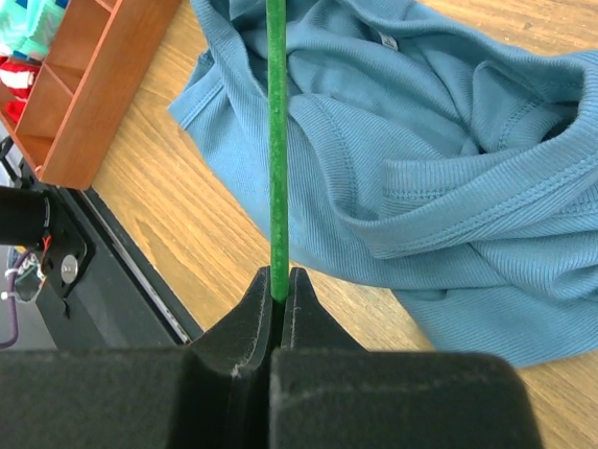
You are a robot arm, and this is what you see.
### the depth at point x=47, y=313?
Approximately 44.4 centimeters.

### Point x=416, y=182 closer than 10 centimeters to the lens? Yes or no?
No.

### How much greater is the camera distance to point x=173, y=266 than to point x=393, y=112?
Approximately 11.1 centimeters.

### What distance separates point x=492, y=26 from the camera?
Approximately 22.6 centimeters.

